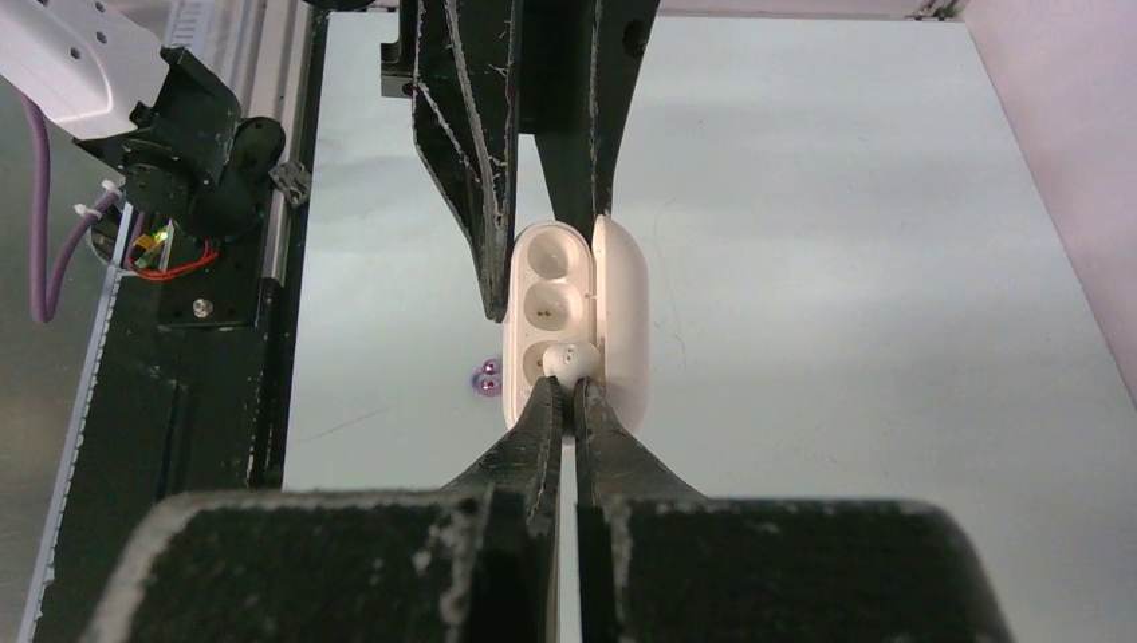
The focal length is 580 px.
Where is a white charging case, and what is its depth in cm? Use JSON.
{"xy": [578, 288], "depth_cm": 15.9}
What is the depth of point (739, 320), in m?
0.49
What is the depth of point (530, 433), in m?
0.10
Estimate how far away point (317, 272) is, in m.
0.48
